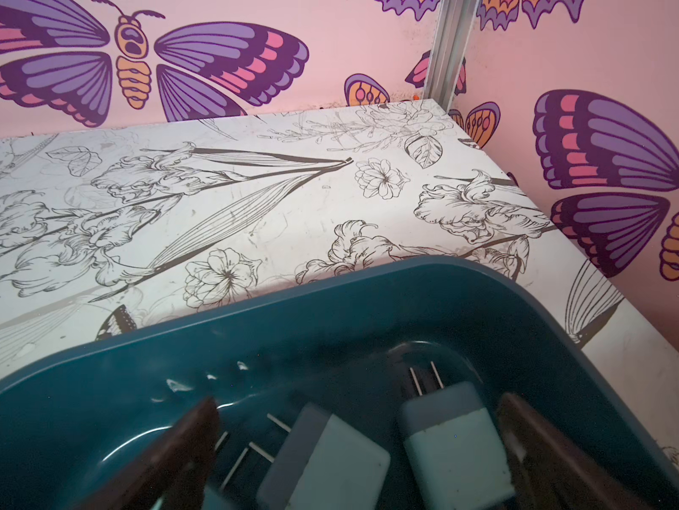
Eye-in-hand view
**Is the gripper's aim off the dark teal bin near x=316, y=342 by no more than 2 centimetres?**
No

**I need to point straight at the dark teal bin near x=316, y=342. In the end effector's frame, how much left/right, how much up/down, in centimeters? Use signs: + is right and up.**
(-2.6, -2.7)

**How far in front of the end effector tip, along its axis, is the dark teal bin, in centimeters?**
5.9

